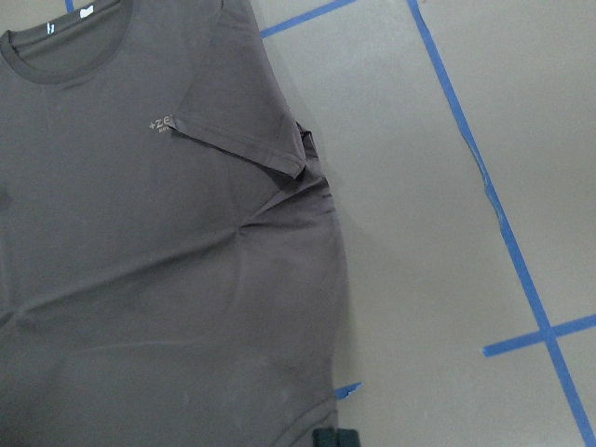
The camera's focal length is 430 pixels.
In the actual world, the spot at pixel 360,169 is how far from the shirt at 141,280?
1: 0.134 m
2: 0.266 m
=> 2
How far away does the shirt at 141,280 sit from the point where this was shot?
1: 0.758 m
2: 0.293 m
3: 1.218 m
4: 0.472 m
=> 4
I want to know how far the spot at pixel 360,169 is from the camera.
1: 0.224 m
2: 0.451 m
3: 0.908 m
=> 2
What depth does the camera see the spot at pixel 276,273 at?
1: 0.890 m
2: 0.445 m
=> 2
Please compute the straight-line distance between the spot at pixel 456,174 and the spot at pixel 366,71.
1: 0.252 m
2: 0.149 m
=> 2
